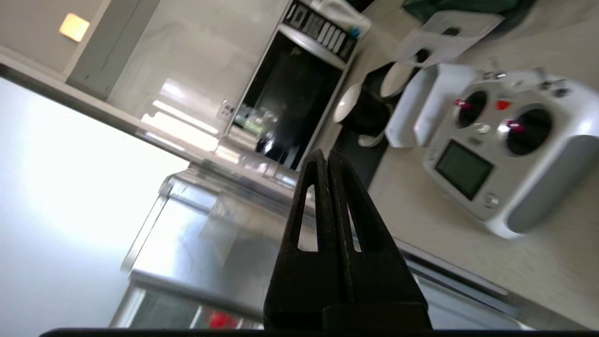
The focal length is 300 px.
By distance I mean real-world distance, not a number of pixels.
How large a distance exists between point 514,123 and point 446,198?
139 millimetres

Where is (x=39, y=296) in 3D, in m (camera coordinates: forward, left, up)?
(0.596, 0.515, -0.255)

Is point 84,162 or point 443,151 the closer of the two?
point 443,151

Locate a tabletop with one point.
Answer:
(468, 252)

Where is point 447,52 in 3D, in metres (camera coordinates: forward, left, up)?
(0.493, -0.239, 0.188)

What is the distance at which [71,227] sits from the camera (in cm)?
61.1

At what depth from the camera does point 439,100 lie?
18.82 inches

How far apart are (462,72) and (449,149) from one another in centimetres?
14.8

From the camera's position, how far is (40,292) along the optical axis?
0.60 meters

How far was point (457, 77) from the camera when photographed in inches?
18.34

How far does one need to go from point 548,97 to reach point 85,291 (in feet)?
2.70

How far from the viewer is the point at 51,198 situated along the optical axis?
60.6 centimetres

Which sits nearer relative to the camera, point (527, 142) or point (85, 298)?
point (527, 142)

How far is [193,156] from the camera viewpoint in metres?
0.73

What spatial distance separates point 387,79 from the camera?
703 mm

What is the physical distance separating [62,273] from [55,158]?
0.23 meters

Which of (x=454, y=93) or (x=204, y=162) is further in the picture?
(x=204, y=162)

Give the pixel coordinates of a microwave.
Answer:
(295,98)

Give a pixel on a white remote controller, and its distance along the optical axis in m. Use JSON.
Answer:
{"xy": [510, 150], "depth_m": 0.315}

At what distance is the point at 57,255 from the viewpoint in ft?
1.98
